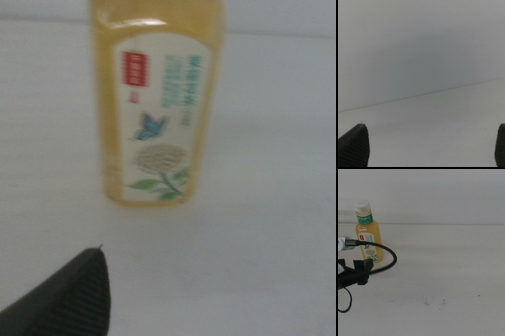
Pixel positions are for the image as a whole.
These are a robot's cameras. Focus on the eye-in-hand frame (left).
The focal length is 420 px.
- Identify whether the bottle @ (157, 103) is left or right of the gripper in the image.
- Left
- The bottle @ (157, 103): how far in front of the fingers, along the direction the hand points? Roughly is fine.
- Approx. 10 centimeters
